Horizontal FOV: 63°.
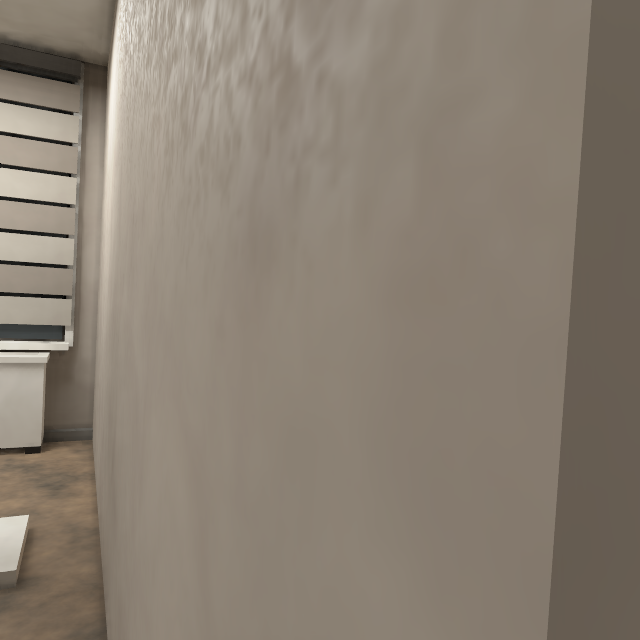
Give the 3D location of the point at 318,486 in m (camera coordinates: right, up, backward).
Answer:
(-0.001, -0.094, -0.294)

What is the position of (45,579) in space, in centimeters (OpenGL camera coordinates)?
(-112.8, -106.7, -213.2)

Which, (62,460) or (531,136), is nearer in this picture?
(531,136)

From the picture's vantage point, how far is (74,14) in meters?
3.387

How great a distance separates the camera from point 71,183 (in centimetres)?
399.9

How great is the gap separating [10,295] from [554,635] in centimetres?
449.7

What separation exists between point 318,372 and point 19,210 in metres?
4.292

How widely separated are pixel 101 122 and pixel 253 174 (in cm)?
433.7

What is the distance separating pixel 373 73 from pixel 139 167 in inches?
48.84

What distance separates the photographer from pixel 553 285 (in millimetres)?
153

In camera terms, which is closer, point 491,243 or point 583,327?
point 583,327

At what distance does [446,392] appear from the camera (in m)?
0.195

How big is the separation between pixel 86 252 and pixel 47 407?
1264mm

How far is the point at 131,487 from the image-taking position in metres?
1.240

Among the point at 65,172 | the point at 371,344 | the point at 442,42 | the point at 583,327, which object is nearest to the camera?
the point at 583,327

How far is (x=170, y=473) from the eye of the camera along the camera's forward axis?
74.7cm

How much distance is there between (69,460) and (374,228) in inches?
155.99

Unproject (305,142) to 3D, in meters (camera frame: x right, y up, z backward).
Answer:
(-0.009, 0.113, -0.331)

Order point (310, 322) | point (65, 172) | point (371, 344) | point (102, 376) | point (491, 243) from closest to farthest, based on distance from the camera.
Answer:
point (491, 243)
point (371, 344)
point (310, 322)
point (102, 376)
point (65, 172)

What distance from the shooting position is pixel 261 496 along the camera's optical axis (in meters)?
0.383

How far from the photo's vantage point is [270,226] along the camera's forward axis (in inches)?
15.23

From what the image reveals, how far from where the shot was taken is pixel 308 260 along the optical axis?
319mm

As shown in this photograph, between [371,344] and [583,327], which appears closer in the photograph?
[583,327]
